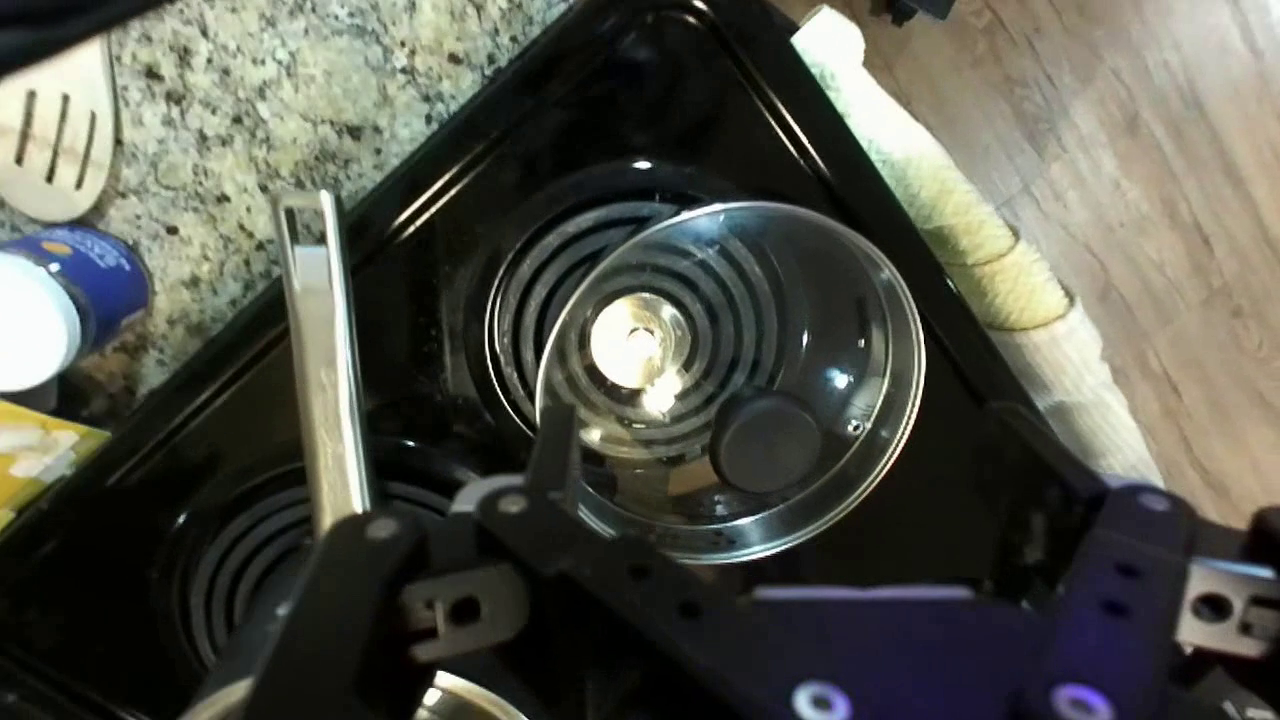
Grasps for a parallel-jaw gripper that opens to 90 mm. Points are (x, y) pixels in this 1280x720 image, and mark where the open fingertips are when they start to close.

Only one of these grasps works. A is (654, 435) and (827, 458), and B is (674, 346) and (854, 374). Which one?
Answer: A

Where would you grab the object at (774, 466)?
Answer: [[684, 454], [818, 380]]

